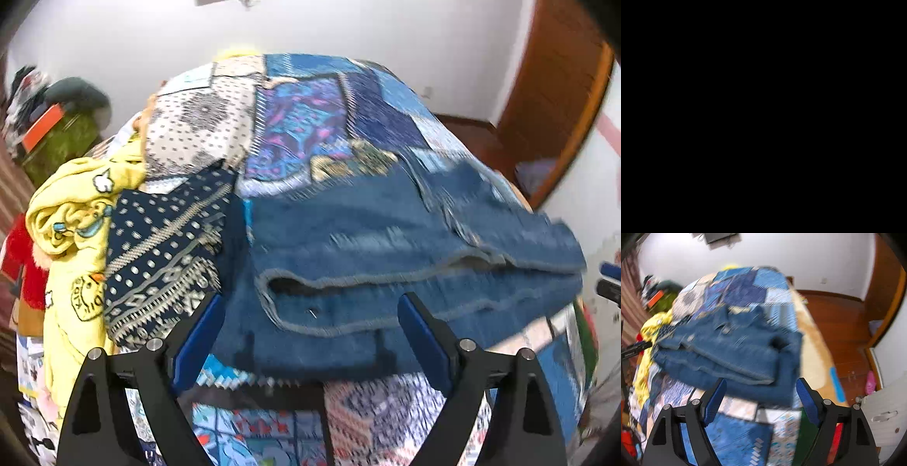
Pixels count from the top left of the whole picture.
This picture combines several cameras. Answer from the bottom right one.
the point at <837, 297> vs the wooden floor located at <844, 326> depth delta ... 31.6 cm
farthest of the point at <766, 407> and the point at <854, 338> ... The point at <854, 338>
camera depth of the point at <843, 289> ... 113.7 cm
direct distance the point at <806, 320>–the wooden floor located at <844, 326> ... 101.9 cm
the point at <827, 388> camera range ... 20.8 cm
